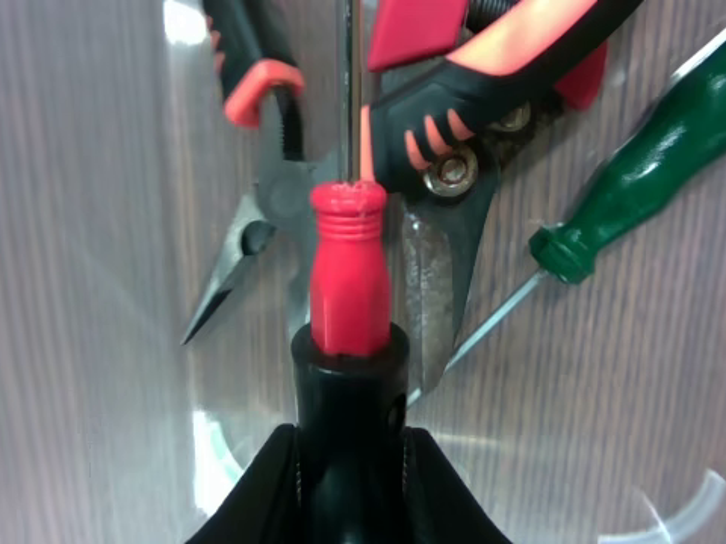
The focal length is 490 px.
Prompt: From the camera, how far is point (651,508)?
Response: ~0.142 m

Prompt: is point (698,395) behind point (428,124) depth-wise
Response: yes

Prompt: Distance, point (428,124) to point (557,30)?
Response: ~0.026 m

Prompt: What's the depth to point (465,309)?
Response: ~0.132 m

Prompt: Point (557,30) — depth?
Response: ~0.082 m

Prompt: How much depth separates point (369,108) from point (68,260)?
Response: ~0.053 m

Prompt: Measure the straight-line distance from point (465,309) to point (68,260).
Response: ~0.120 m

